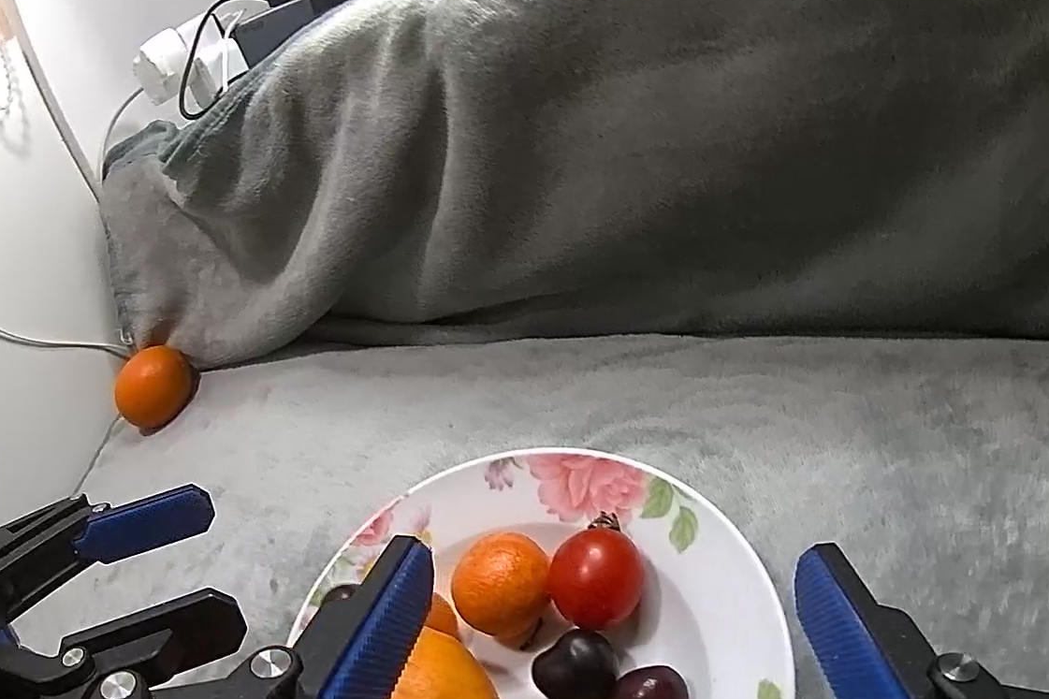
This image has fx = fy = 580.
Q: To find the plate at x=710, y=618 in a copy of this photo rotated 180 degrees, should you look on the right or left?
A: left
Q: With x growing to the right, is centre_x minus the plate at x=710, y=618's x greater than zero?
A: no
